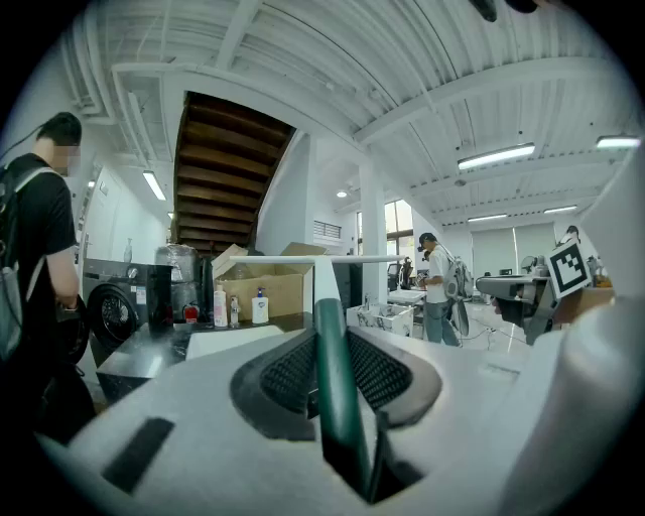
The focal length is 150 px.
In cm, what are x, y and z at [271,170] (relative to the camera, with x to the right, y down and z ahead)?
(-72.4, -113.4, 180.5)

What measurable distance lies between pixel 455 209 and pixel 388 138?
3.59 meters

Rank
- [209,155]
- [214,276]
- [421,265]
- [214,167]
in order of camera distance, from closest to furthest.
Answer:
[214,276], [209,155], [214,167], [421,265]

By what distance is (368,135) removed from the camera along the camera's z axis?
4.894 feet

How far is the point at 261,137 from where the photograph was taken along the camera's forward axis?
1441mm

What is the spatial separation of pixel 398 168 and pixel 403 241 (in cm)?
372.3

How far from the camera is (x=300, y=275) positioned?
1.01 metres

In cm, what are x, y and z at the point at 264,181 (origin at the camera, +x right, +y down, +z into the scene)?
(-87.2, -105.2, 194.7)

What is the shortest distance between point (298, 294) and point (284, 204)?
123.3cm

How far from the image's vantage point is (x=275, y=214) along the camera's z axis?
199.3 cm

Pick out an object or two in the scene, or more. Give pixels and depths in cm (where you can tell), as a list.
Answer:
- green handle (333,376): 7.8 cm
- blade (303,261)

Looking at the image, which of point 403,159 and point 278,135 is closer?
point 278,135

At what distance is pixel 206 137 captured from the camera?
1.14m

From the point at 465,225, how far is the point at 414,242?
2.13m

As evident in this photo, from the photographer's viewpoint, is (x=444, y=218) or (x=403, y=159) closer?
(x=403, y=159)

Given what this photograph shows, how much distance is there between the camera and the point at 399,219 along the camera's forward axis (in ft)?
18.41

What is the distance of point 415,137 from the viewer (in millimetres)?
1531

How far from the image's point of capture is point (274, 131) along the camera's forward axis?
138.5cm
